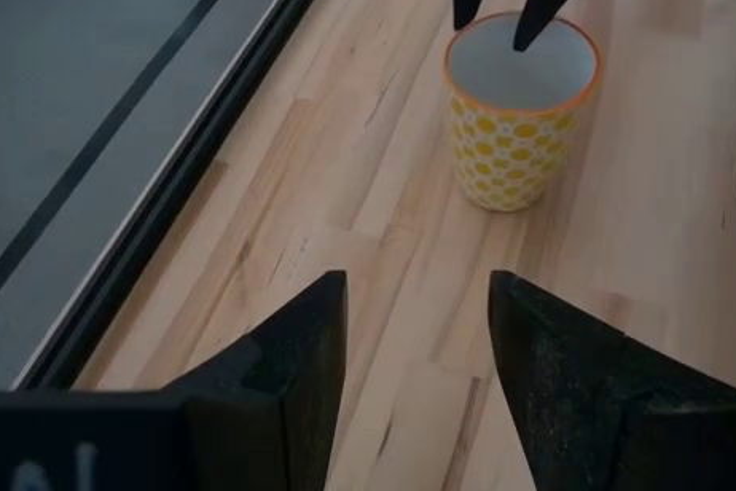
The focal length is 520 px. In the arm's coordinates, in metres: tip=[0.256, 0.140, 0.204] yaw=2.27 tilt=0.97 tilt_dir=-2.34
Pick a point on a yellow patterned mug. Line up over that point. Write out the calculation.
Yellow patterned mug: at (520, 91)
Spot straight below the gripper: (458, 464)
Error right in the picture ≈ 0.056 m
Error up in the picture ≈ 0.185 m
Picture right, in the arm's axes = (cos(yaw), sin(yaw)) = (cos(2.27), sin(2.27)) = (-0.644, 0.765)
Picture up, in the arm's axes = (-sin(yaw), cos(yaw)) = (-0.765, -0.644)
Move = error right * picture right + error up * picture up = 0.056 * (-0.644, 0.765) + 0.185 * (-0.765, -0.644) = (-0.178, -0.076) m
Target = tip + move = (0.256, 0.140) + (-0.178, -0.076) = (0.078, 0.064) m
Length of the move = sqrt((-0.178)^2 + (-0.076)^2) = 0.194 m
Lined up before the move (within 0.02 m)? 0.194 >= 0.02, so no
